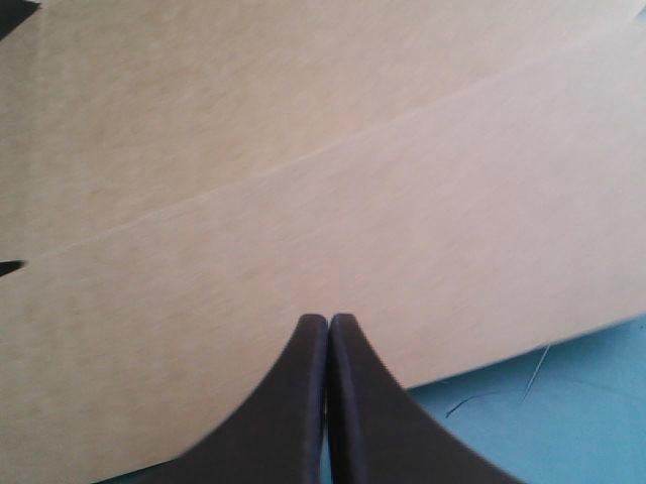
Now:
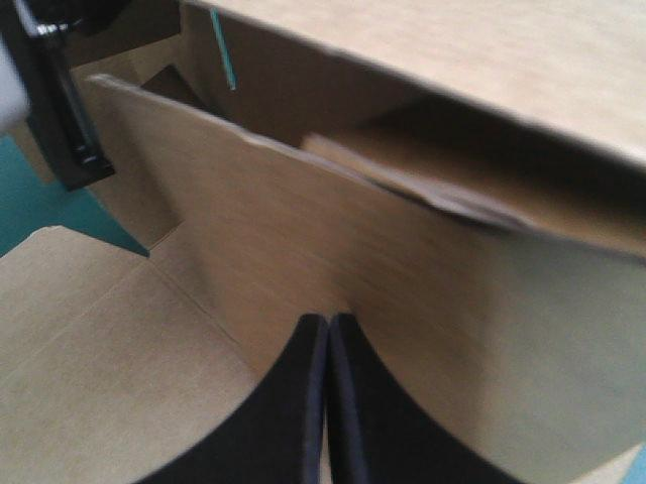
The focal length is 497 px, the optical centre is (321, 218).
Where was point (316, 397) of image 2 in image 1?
on the gripper
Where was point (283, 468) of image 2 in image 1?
on the gripper
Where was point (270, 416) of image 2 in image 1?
on the gripper
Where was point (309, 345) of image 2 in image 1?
on the gripper
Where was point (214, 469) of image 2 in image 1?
on the gripper
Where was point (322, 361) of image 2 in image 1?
on the gripper
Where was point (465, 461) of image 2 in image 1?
on the gripper
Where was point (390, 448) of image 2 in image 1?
on the gripper
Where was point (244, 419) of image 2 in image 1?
on the gripper
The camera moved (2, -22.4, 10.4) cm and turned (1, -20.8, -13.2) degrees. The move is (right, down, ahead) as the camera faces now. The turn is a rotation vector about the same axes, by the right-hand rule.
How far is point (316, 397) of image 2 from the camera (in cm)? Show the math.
Same point in image 1: it moves with the camera, so can't triangulate
Depth ≈ 8.5 cm
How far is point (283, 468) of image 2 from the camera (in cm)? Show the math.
Same point in image 1: it moves with the camera, so can't triangulate
Depth ≈ 6.2 cm
